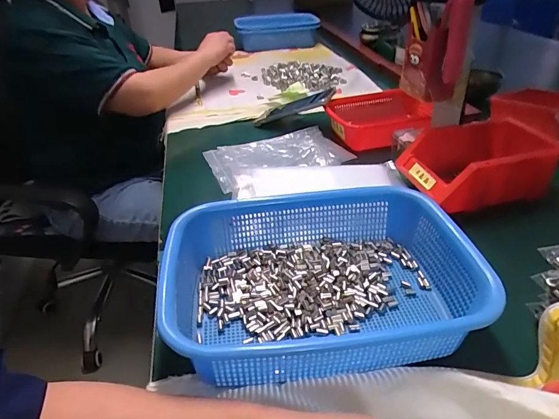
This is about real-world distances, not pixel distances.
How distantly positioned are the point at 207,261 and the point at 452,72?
15.46 inches

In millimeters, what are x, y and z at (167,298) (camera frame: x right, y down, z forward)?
(-122, 98, 434)

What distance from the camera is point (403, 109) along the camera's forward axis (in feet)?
2.58

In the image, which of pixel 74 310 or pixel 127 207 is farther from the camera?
pixel 74 310

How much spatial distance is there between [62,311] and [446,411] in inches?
57.32

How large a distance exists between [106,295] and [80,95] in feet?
2.61

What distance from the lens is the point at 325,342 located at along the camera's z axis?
0.29 m

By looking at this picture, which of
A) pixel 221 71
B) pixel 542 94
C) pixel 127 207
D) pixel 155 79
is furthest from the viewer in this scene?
pixel 221 71

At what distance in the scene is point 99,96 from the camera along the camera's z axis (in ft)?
2.74

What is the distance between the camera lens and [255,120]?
2.775ft

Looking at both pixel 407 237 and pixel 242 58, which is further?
pixel 242 58

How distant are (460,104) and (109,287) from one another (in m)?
1.27

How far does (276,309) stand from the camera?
39.5 centimetres

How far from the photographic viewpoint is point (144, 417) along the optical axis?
0.27 metres

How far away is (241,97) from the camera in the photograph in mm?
1013

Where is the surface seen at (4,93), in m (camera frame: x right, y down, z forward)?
(-0.705, -0.299, 1.022)

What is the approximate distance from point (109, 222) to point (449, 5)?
82.1cm

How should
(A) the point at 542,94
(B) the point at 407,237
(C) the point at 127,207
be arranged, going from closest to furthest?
1. (B) the point at 407,237
2. (A) the point at 542,94
3. (C) the point at 127,207

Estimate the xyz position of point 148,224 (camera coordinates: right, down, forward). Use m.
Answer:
(-0.310, 0.036, 0.946)

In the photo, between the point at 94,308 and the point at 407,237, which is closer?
the point at 407,237

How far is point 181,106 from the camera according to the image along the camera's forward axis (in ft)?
3.08

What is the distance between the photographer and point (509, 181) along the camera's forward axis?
1.714 ft

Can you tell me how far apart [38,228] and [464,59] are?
3.486ft
